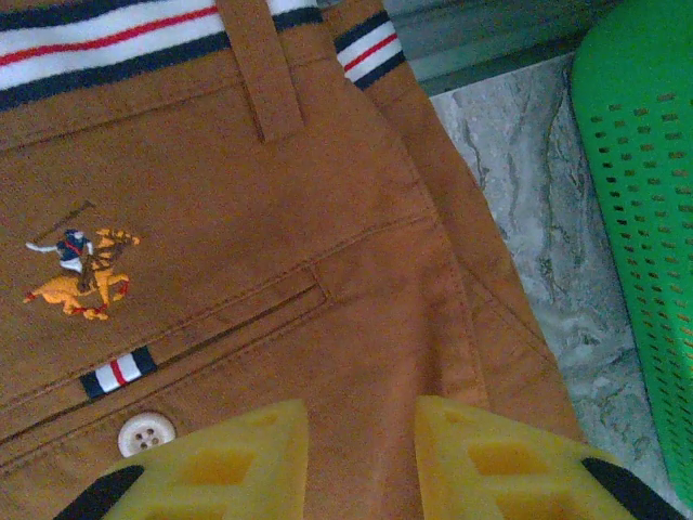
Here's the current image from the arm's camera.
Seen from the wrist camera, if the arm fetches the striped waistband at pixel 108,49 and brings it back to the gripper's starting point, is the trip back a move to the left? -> no
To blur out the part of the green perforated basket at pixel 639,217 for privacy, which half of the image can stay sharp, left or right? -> left
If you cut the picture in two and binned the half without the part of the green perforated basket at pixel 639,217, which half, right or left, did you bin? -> left
